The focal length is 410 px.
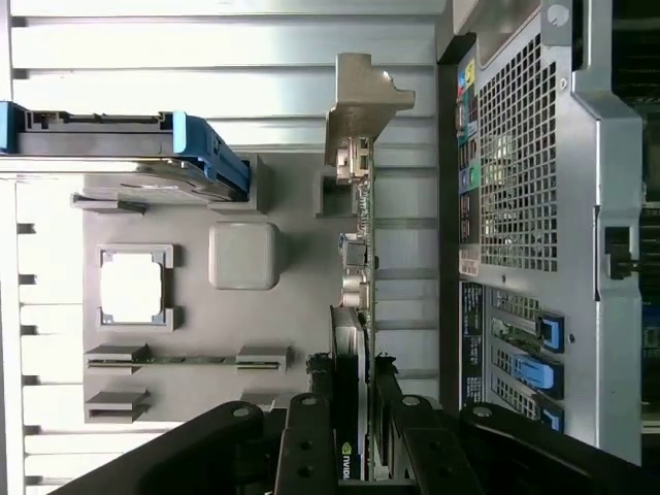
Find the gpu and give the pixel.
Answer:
(354, 310)

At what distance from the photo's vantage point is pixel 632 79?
29.7 cm

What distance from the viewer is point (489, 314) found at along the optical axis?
297mm

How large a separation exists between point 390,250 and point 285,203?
3.52 inches

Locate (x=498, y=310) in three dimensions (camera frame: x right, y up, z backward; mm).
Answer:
(119, -41, -283)

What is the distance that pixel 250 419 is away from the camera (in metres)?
0.097

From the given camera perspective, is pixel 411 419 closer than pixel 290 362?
Yes

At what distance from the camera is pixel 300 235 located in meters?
0.313

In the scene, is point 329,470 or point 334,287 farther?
point 334,287

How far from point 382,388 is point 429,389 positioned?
0.702 ft

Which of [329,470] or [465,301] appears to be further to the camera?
[465,301]

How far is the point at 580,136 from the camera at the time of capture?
160mm

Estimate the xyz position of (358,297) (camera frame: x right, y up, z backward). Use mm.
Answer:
(11, -17, -158)

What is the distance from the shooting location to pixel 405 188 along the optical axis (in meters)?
0.317

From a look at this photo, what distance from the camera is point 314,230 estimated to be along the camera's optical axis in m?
0.313

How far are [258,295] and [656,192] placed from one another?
0.309 meters

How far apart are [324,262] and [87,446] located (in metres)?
0.243

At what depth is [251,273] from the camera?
17.2 cm
